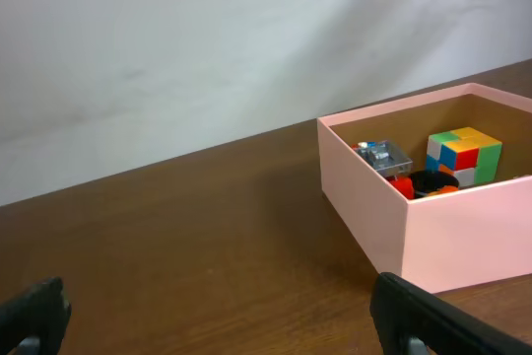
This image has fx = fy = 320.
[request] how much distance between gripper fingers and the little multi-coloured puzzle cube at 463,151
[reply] 37.2cm
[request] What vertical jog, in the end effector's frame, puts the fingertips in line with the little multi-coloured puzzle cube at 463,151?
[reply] 5.4cm down
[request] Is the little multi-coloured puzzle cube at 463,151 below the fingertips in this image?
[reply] no
